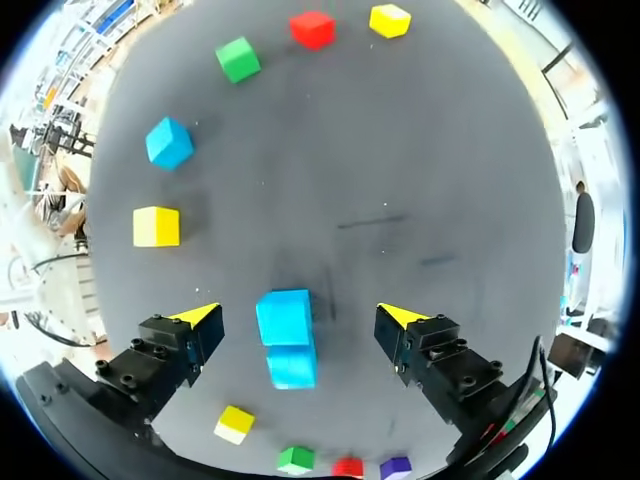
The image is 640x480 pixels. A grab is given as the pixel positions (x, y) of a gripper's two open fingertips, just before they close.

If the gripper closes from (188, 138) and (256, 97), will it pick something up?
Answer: No

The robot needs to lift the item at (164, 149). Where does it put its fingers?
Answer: [[151, 170], [204, 126]]

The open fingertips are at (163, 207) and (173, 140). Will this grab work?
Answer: No

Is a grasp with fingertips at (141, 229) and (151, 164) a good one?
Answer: No

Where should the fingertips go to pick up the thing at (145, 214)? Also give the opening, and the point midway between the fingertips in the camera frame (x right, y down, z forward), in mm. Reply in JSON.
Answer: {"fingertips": [[140, 206], [193, 253]], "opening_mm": 84, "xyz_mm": [-125, -4, 155]}

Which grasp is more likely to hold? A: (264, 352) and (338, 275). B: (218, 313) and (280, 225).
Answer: A

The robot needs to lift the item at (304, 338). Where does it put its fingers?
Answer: [[253, 313], [327, 309]]

